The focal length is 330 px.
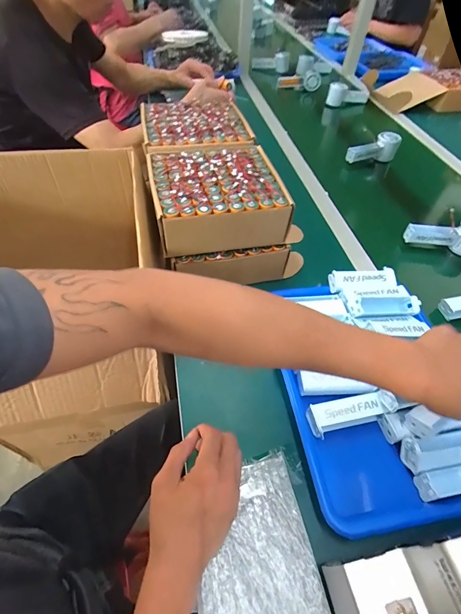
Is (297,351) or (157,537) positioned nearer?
(297,351)

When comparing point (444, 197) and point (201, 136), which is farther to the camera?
point (444, 197)

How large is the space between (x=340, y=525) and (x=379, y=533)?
3.9 cm

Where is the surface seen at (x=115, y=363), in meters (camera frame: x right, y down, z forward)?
(-0.157, 0.076, 0.443)

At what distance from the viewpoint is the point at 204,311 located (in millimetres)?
251

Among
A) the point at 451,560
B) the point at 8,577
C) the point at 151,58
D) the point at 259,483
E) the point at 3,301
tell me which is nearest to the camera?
the point at 3,301

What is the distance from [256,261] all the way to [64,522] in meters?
0.514

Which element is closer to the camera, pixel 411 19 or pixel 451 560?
pixel 451 560

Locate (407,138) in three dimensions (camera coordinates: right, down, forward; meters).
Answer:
(0.627, -0.599, 1.157)

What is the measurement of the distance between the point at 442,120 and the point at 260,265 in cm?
101.6

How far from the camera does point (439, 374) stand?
0.280 m

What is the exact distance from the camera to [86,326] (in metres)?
0.214

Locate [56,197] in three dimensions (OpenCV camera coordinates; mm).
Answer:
(-374, -236, 702)

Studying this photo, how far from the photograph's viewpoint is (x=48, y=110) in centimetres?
72.6

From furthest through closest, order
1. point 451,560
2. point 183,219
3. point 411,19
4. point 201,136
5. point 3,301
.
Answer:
point 411,19 > point 201,136 > point 183,219 > point 451,560 > point 3,301

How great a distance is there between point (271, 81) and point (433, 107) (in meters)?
0.602

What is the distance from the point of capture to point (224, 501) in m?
0.324

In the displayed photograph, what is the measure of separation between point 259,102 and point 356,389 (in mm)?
1010

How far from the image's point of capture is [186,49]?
3.602 feet

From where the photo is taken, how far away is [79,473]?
0.576 meters

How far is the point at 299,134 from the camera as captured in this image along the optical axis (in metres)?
1.476

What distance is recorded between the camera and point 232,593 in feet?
1.036

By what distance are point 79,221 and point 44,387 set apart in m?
0.460
